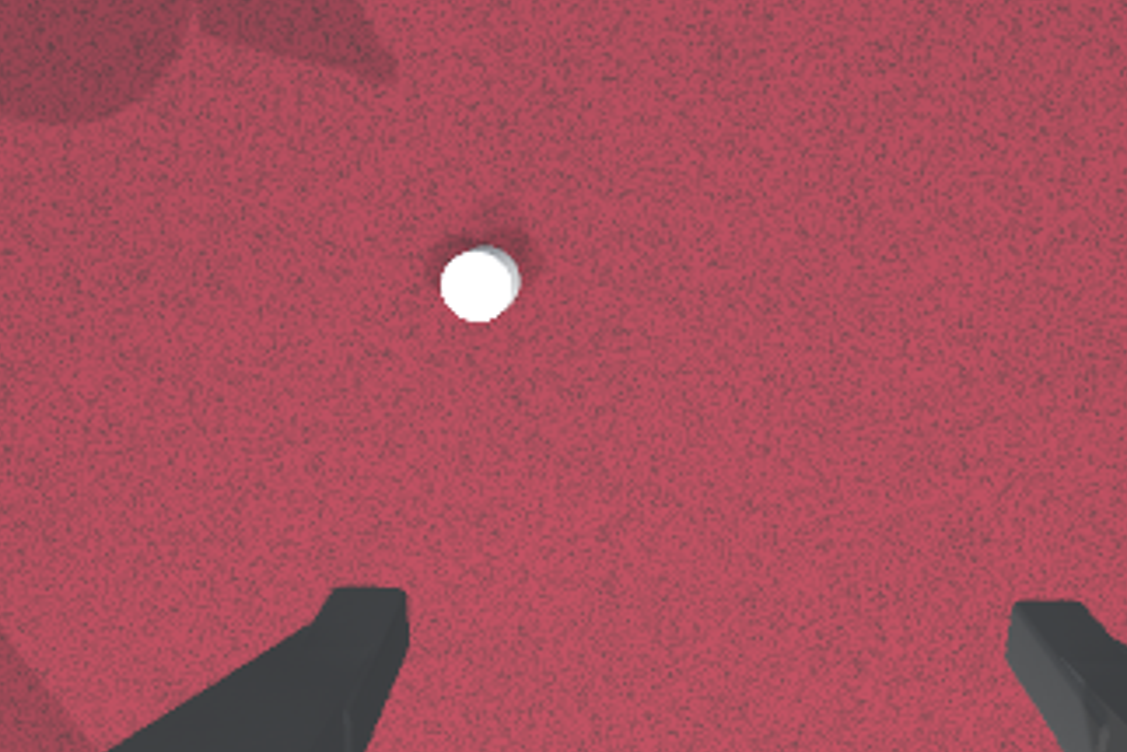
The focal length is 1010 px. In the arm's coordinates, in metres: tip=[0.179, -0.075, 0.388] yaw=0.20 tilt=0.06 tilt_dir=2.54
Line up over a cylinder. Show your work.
Cylinder: pixel (481, 285)
Spot straight below the gripper: (691, 285)
Offset right in the image ≈ -0.080 m
Offset up in the image ≈ 0.001 m
Image right, in the arm's axes = (cos(yaw), sin(yaw)) = (cos(0.20), sin(0.20)) = (0.980, 0.199)
Image up, in the arm's axes = (-sin(yaw), cos(yaw)) = (-0.199, 0.980)
Move = offset right × image right + offset up × image up = -0.080 × (0.980, 0.199) + 0.001 × (-0.199, 0.980) = (-0.079, -0.015) m
Target = tip + move = (0.179, -0.075) + (-0.079, -0.015) = (0.100, -0.090) m
Distance to move = √((-0.079)² + (-0.015)²) = 0.080 m
Lined up before the move (within 0.02 m)? 0.080 ≥ 0.02, so no
